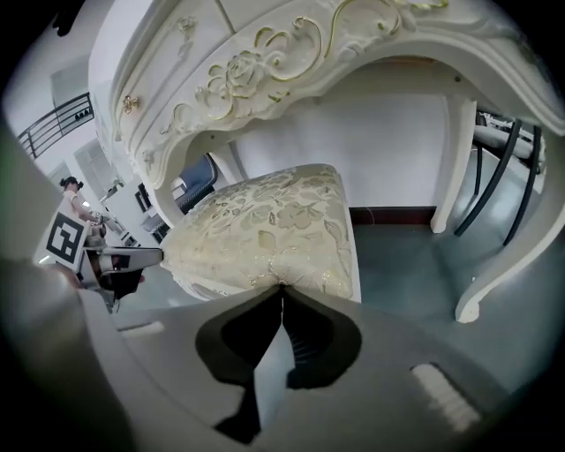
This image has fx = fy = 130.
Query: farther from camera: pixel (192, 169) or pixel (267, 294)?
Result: Pixel (192, 169) is farther.
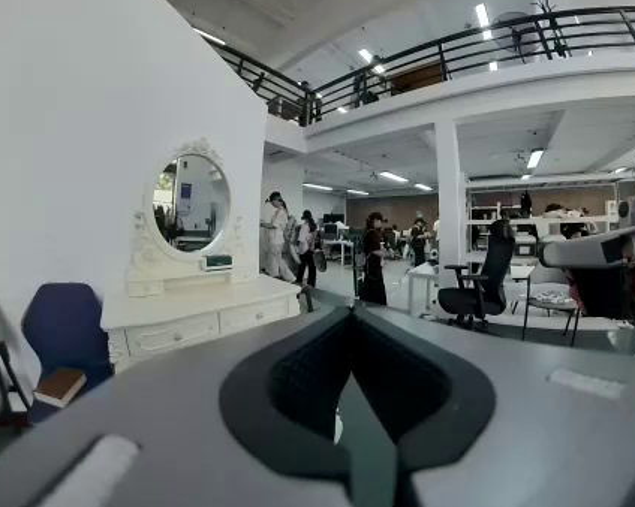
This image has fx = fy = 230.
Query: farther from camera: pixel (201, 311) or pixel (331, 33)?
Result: Pixel (331, 33) is farther.
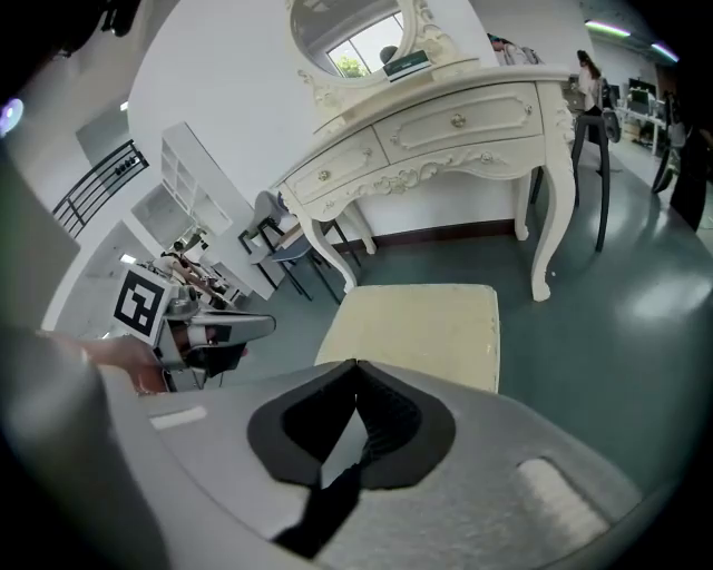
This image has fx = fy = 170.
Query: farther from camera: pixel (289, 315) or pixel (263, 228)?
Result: Pixel (289, 315) is farther.
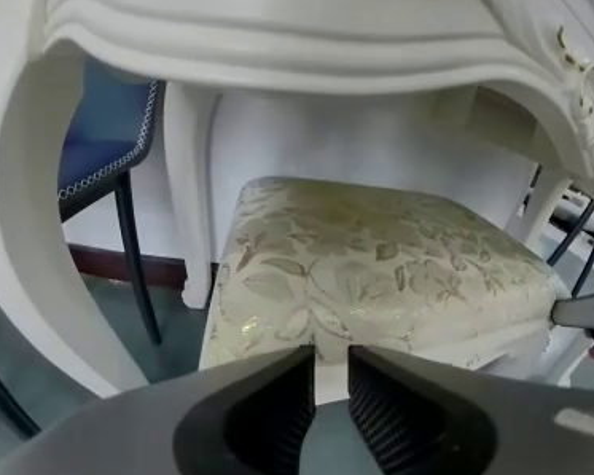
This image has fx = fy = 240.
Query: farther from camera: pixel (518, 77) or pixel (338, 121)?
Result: Pixel (338, 121) is farther.
